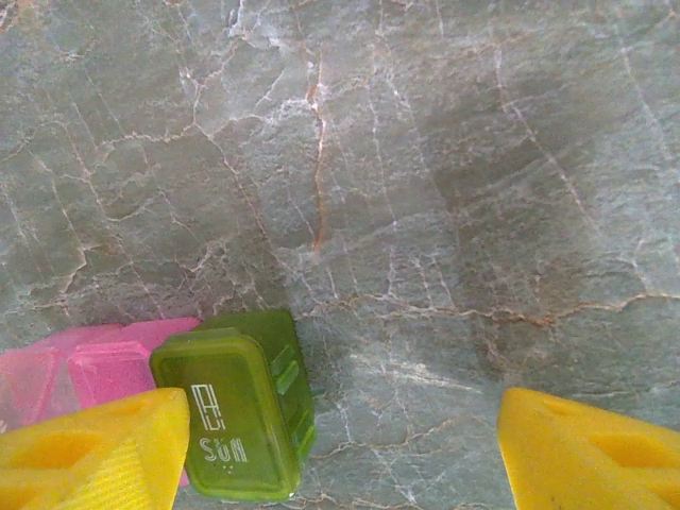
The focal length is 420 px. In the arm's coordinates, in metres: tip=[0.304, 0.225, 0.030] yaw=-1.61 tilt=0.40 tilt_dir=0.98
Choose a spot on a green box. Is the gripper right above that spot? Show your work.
Green box: at (237, 366)
Spot straight below the gripper: (364, 376)
Error right in the picture ≈ -0.020 m
Error up in the picture ≈ 0.012 m
Picture right, in the arm's axes = (cos(yaw), sin(yaw)) = (cos(-1.61), sin(-1.61)) = (-0.039, -0.999)
Picture up, in the arm's axes = (-sin(yaw), cos(yaw)) = (0.999, -0.039)
Move = error right × picture right + error up × picture up = -0.020 × (-0.039, -0.999) + 0.012 × (0.999, -0.039) = (0.013, 0.020) m
Target = tip + move = (0.304, 0.225) + (0.013, 0.020) = (0.317, 0.245) m
Distance to move = √(0.013² + 0.020²) = 0.024 m
Lined up (within 0.02 m)? 0.024 ≥ 0.02, so no
